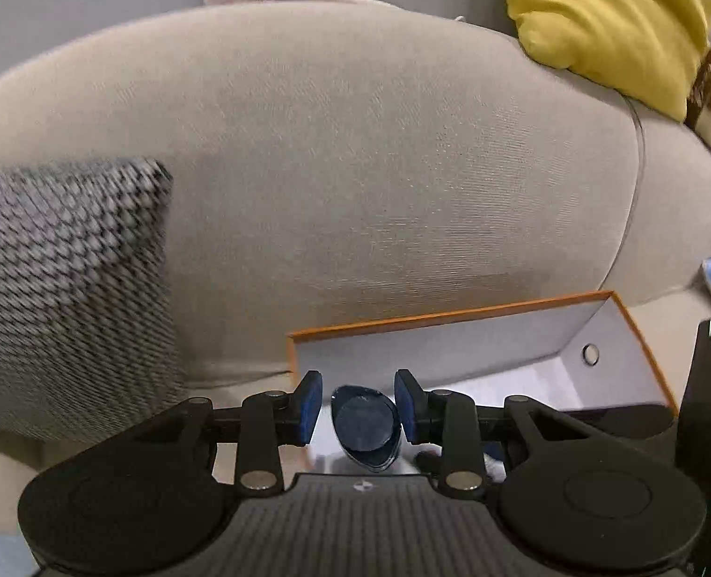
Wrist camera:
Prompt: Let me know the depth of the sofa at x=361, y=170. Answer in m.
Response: Around 0.24 metres.

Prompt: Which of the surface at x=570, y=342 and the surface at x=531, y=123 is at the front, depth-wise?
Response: The surface at x=531, y=123.

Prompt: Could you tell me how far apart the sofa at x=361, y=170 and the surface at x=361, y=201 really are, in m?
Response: Around 0.02 metres.

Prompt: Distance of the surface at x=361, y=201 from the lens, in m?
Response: Around 0.25 metres.

